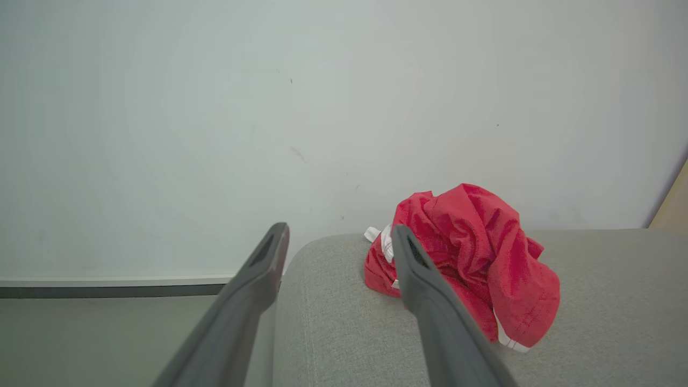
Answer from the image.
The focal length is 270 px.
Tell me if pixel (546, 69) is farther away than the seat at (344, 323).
Yes.

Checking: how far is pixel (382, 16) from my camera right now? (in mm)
551 millimetres.

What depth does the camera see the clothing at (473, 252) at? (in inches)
10.4 inches.

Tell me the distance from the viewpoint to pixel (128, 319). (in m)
0.667 metres.

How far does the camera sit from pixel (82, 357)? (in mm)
557 millimetres.

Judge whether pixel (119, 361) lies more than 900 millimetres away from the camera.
No.

